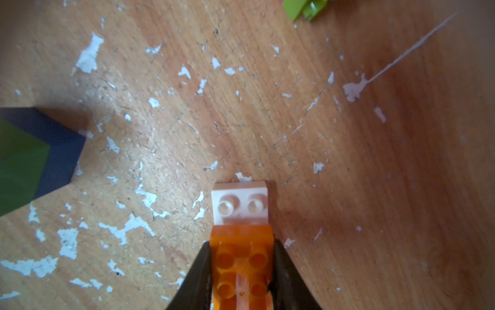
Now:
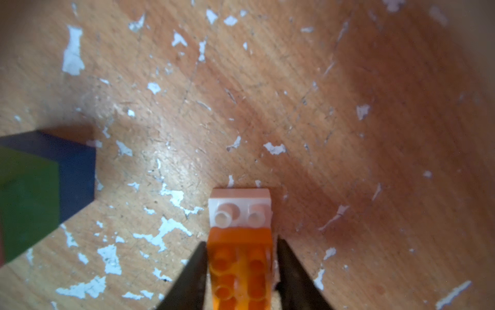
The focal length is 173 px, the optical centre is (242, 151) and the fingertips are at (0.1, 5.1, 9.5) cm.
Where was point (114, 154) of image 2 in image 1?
[101, 147]
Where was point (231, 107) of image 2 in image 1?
[215, 136]
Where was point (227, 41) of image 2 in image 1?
[224, 85]
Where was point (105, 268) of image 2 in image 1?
[61, 250]
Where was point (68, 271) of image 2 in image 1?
[20, 245]
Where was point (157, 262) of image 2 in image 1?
[115, 254]
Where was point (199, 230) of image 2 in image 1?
[162, 232]
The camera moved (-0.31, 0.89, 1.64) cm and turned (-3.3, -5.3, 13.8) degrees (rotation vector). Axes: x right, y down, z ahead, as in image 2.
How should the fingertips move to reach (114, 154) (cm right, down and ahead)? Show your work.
Same point in image 1: (101, 147)
Lens distortion: small
With the camera's turn undone = (101, 147) rotated by (3.3, 5.3, -13.8) degrees = (128, 167)
Parallax in x = 128 - 114 = 14 px
Pixels from centre = 128 - 242 = -114 px
Depth = (focal length * move right - pixels from centre * move ahead) / parallax = (173 * (-0.31) - (-114) * 1.64) / 14 = (-53.63 - (-186.96)) / 14 = 133.33 / 14 = 9.5 cm
Right of the camera = (x - centre x) * depth / focal length = (114 - 242) * 9.5 / 173 = -7.0 cm
Down from the camera = (y - centre y) * depth / focal length = (154 - 151) * 9.5 / 173 = 0.2 cm
Offset = (right, down, depth) - fingertips = (-7.0, 0.2, 9.5) - (0.1, 5.1, 9.5) = (-7.1, -4.9, 0.0) cm
Would the fingertips close on that exact spot? no
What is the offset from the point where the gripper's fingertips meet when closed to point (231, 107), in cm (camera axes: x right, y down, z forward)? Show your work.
Same point in image 1: (215, 136)
Lens distortion: small
With the camera's turn undone = (215, 136) rotated by (3.3, 5.3, -13.8) degrees = (227, 131)
Parallax in y = 131 - 107 = 24 px
Pixels from centre = 131 - 151 = -20 px
Depth = (focal length * move down - pixels from centre * move ahead) / parallax = (173 * 0.89 - (-20) * 1.64) / 24 = (153.97 - (-32.8)) / 24 = 186.77 / 24 = 7.8 cm
Right of the camera: about -0.5 cm
Down from the camera: about -1.8 cm
Offset = (right, down, depth) - fingertips = (-0.5, -1.8, 7.8) - (0.1, 5.1, 9.5) = (-0.6, -6.9, -1.7) cm
Would the fingertips close on that exact spot? no
